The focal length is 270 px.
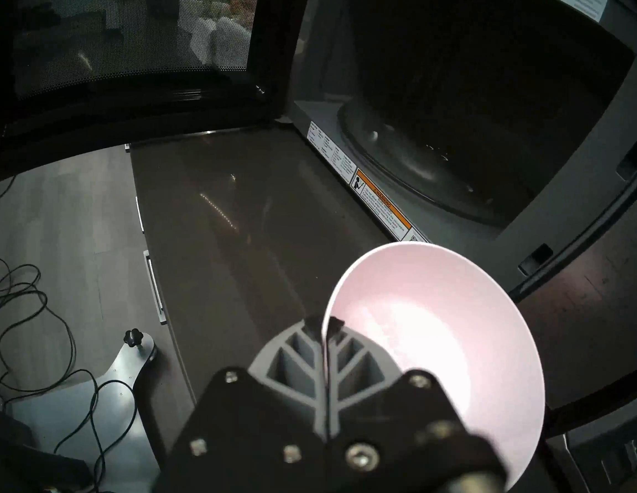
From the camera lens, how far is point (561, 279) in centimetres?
14.5

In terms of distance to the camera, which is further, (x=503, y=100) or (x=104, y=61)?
(x=503, y=100)

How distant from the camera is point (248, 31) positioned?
303 mm

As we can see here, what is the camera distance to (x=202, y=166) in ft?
1.046

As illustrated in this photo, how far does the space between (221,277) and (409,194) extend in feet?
0.736

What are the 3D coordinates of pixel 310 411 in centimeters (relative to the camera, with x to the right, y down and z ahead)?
(-0.2, 4.3, 6.7)

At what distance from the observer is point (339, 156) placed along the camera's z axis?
35.1cm

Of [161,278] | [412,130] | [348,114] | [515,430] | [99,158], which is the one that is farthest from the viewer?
[99,158]

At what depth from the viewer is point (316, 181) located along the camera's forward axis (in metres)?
0.362

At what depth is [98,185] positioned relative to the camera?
4.380ft

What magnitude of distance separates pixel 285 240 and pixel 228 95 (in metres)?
0.222

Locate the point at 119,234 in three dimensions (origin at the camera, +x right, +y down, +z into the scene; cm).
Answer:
(-93.8, -5.8, 118.7)

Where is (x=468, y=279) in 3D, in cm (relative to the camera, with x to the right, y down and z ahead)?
(9.1, 2.0, 15.6)

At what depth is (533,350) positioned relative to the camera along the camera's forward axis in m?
0.130

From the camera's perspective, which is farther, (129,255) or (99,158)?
(99,158)

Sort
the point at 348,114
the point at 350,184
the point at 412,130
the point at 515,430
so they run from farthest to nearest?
the point at 412,130
the point at 348,114
the point at 350,184
the point at 515,430

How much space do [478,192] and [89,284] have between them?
1355 mm

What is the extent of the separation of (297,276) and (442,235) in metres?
0.158

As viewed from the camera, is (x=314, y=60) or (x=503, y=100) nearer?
(x=314, y=60)

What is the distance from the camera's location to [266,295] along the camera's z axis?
0.230 m

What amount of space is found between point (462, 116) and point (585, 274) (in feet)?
1.637

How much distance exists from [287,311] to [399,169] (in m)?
0.219

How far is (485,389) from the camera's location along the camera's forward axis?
0.145m
